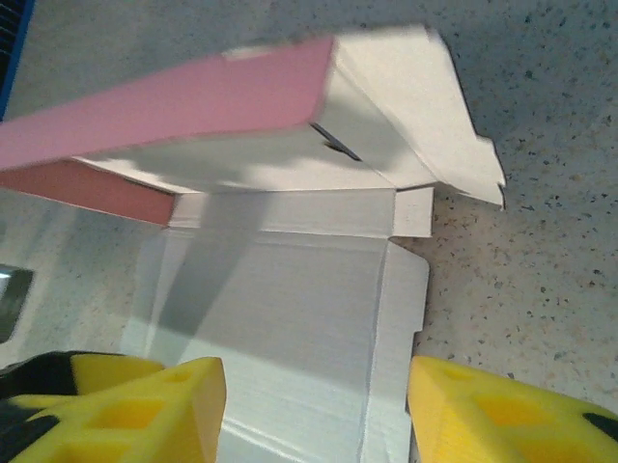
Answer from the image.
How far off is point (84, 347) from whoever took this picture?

0.343 m

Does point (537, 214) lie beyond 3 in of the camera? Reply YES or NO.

YES

